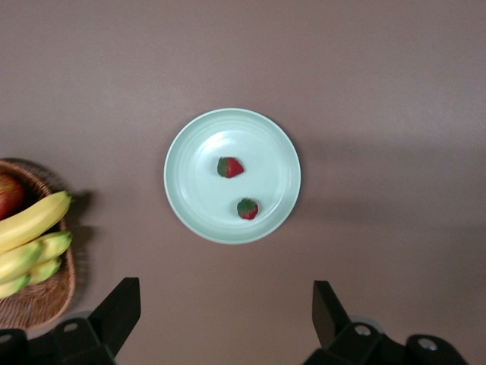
### The pale mint-green plate at pixel (x=203, y=198) — how wide is it in reality? A rough figure will do.
0.20 m

### Let me know whether the strawberry at pixel (x=230, y=167) exceeds 0.02 m in width. Write 1 for yes and 0 for no.
1

### What's the range from the camera to the strawberry at pixel (x=230, y=167)? A rough figure will do.
0.42 m

